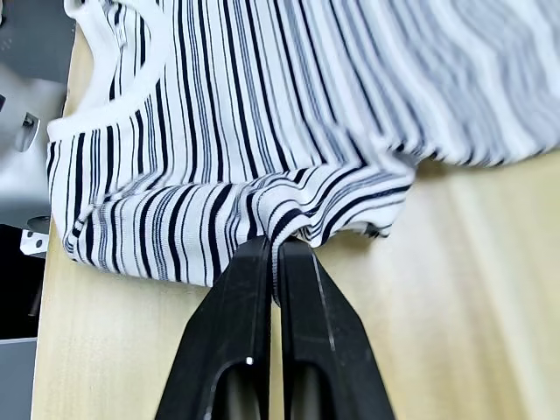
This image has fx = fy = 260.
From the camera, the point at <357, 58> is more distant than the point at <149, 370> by 2.7 cm.
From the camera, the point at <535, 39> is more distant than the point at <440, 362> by 2.6 cm.
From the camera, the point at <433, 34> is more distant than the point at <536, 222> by 3.3 cm.
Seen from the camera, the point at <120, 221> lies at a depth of 14.1 cm.
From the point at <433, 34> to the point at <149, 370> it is 23.8 cm.
